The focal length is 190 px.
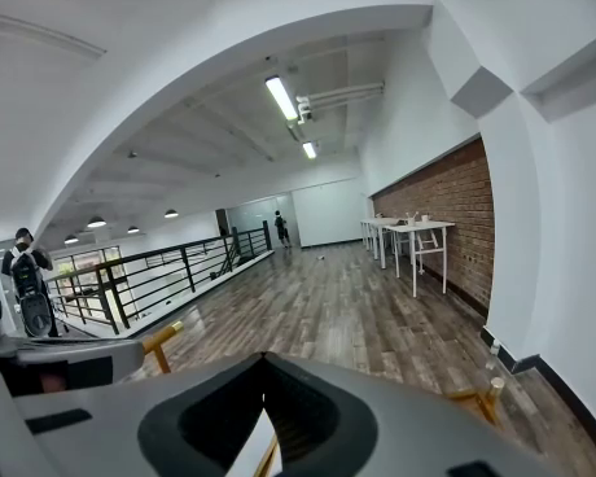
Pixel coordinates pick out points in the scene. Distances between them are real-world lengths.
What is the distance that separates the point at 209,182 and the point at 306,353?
513.4 centimetres

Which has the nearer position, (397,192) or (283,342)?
(283,342)

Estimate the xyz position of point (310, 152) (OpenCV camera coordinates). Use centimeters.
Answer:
(35.8, -225.1, 500.7)

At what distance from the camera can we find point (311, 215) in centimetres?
547.2

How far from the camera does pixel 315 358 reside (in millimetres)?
1283

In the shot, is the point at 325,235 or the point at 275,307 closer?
the point at 275,307

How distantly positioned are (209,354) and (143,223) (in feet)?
15.797

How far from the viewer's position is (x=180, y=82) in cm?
101.1

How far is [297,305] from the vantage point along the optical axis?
7.529 feet

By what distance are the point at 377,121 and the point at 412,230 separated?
7.918 feet

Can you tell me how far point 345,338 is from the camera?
1.476 meters

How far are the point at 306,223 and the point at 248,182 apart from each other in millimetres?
1983

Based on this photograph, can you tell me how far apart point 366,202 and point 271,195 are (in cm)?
262.0

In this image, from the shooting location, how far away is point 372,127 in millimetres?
3667

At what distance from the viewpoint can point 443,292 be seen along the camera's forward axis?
73.63 inches

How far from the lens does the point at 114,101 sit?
3.657 ft

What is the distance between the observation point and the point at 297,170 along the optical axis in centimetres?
534.9

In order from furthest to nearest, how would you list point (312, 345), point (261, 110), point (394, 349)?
point (261, 110), point (312, 345), point (394, 349)

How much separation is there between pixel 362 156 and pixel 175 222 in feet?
17.656

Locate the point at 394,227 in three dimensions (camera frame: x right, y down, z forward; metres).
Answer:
(1.146, -0.141, 2.273)

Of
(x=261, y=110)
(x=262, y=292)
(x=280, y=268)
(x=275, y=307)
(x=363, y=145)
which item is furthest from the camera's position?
(x=363, y=145)

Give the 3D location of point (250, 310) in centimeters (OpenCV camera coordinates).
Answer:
(-57.8, 90.1, 229.3)

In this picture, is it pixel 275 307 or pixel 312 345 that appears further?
pixel 275 307
